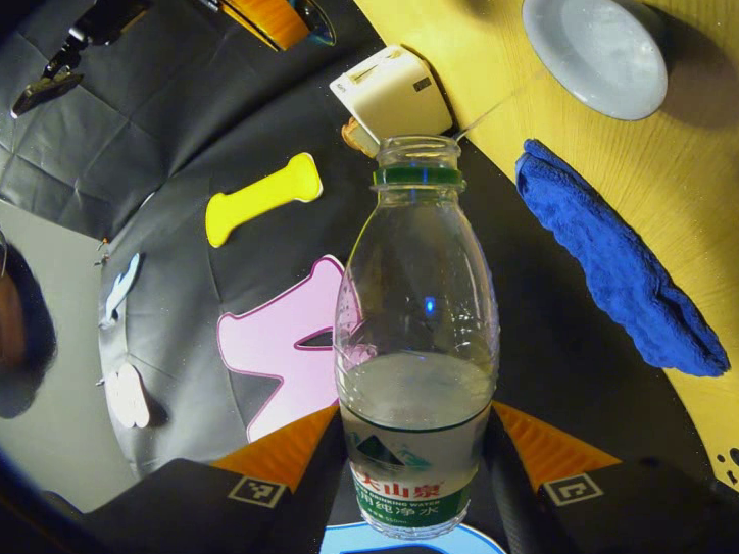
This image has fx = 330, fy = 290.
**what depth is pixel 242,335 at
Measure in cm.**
Roughly 51.4 cm from the viewpoint.

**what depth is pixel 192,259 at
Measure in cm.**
Roughly 63.5 cm from the viewpoint.

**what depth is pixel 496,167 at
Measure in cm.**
Roughly 49.1 cm from the viewpoint.

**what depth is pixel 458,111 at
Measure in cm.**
Roughly 47.8 cm from the viewpoint.

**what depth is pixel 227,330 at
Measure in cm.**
Roughly 53.1 cm from the viewpoint.

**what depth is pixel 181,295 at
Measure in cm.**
Roughly 61.8 cm from the viewpoint.

